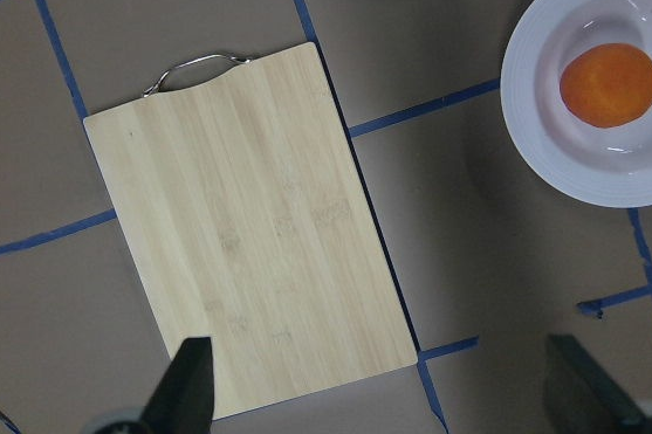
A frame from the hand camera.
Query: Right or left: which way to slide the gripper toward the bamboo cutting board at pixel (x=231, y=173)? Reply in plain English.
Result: Pretty sure it's left.
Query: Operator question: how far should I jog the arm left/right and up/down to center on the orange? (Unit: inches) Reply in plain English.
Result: 8 inches right and 3 inches up.
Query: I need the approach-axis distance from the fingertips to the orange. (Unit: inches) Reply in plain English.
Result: Close to 12 inches.
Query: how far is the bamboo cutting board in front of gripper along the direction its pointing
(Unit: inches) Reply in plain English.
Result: About 15 inches along the axis.
